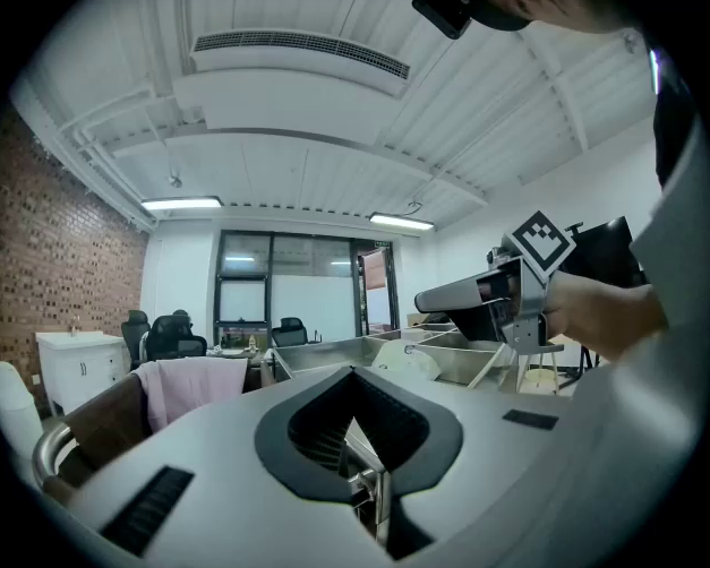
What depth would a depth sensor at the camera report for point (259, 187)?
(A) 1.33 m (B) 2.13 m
B
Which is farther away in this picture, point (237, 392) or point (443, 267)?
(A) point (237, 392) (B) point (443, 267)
B
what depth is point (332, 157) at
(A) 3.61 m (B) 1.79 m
B
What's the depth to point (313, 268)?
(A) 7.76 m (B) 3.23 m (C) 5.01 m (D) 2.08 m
B
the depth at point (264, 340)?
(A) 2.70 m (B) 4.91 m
A
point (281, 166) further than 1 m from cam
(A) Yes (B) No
A
